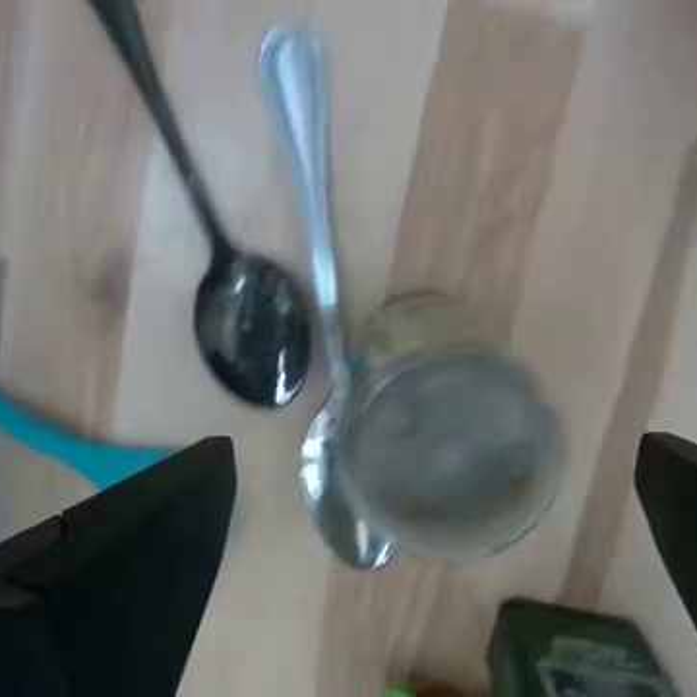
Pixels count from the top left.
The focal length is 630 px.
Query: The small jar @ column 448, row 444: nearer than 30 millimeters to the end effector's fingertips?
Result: yes
